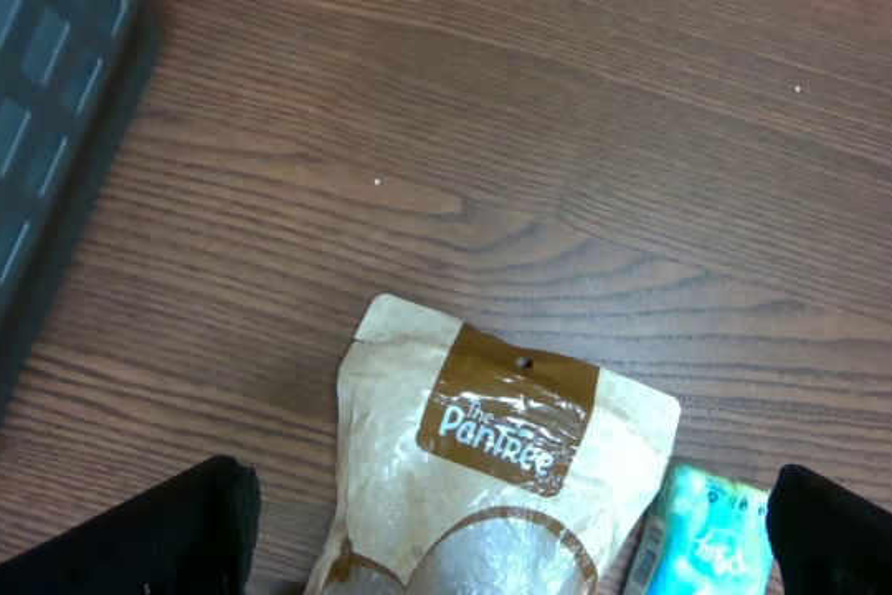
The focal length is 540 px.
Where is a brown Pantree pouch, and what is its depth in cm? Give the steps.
Location: (504, 443)
Endpoints: (340, 444), (656, 492)
Apparent size = √((656 - 340)² + (492 - 444)²) = 320 px
Physical size ≈ 14.1 cm
Distance = focal length × physical size / apparent size = 540 × 14.1 / 320 = 23.8 cm
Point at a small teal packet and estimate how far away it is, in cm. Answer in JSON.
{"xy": [702, 556], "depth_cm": 22.9}
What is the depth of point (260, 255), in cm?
25.8
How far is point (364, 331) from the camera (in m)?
0.247
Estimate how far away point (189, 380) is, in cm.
24.5
